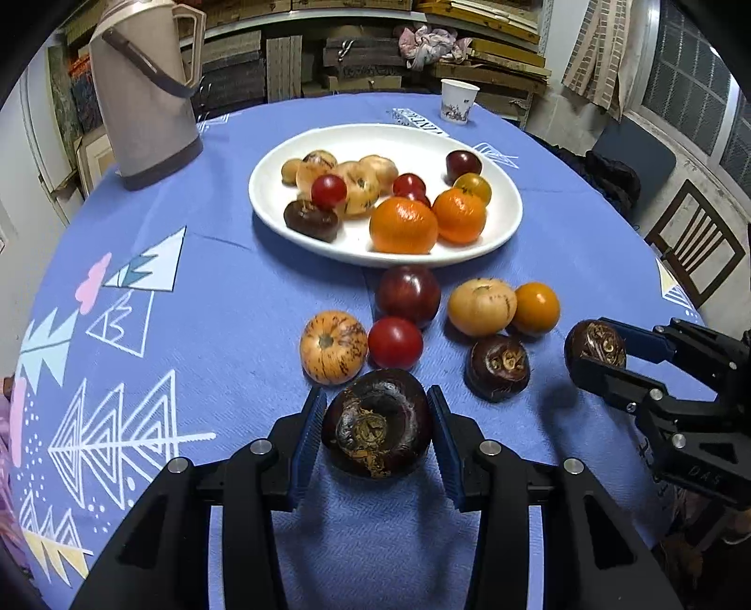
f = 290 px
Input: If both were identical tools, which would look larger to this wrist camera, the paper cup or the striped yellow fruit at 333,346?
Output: The striped yellow fruit
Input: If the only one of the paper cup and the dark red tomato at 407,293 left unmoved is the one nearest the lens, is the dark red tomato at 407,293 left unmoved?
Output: Yes
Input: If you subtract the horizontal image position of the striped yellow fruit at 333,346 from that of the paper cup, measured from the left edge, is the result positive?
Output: Yes
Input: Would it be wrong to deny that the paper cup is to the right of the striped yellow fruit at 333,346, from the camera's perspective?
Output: Yes
